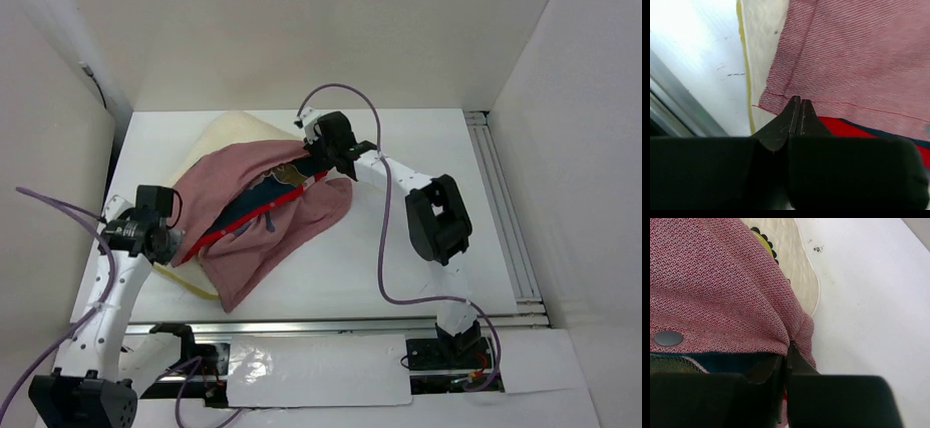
In the approach direction, what's the distance between the fingertips and the yellow-piped pillow at 762,5?
(A) 3 in (B) 1 in
(A) 3 in
How far off is the pillowcase at 881,38 from the hand's fingertips?
(A) 3 in (B) 2 in (C) 10 in (D) 5 in
(A) 3 in
